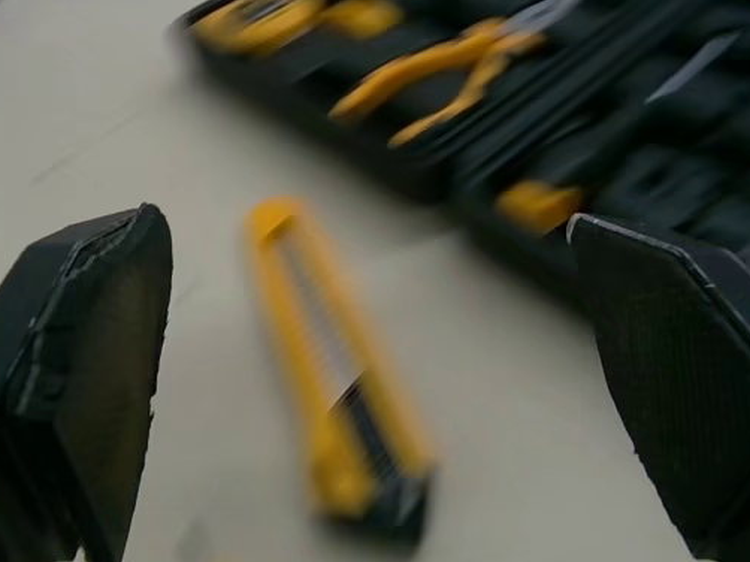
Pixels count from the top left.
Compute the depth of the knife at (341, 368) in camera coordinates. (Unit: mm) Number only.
201

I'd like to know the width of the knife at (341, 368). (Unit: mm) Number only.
36

